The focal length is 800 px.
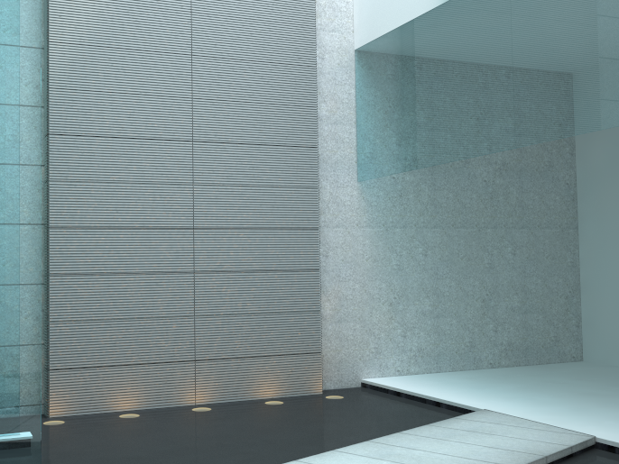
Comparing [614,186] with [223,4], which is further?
[614,186]

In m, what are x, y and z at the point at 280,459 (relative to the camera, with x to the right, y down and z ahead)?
(-0.15, 1.13, 3.99)

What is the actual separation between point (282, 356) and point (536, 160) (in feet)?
9.98

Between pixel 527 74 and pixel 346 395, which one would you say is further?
pixel 346 395

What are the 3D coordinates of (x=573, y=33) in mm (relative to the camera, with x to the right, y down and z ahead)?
(1408, -1060, 4318)

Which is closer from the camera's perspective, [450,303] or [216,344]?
[216,344]

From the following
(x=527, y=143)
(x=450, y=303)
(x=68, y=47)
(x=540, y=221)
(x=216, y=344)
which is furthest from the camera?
(x=540, y=221)

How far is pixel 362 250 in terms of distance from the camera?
643cm

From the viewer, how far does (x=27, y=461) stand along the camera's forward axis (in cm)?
347

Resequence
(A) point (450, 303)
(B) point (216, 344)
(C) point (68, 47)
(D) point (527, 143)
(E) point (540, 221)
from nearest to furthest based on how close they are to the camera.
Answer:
(D) point (527, 143)
(C) point (68, 47)
(B) point (216, 344)
(A) point (450, 303)
(E) point (540, 221)

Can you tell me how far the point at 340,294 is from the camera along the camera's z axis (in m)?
6.32

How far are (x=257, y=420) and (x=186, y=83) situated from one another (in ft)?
7.85

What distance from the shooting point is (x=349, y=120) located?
643cm

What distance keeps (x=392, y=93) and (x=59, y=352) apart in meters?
3.00

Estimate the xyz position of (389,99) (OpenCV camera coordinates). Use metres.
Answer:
(0.60, -0.99, 6.00)

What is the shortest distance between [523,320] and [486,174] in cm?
132

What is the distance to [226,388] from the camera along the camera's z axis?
5674mm

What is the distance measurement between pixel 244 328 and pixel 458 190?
2.31 meters

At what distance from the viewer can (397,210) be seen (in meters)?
6.59

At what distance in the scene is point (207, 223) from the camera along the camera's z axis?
5.68 meters

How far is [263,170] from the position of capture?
588 centimetres

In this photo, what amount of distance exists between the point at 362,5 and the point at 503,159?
1.87 m

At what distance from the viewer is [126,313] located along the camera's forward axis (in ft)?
17.7
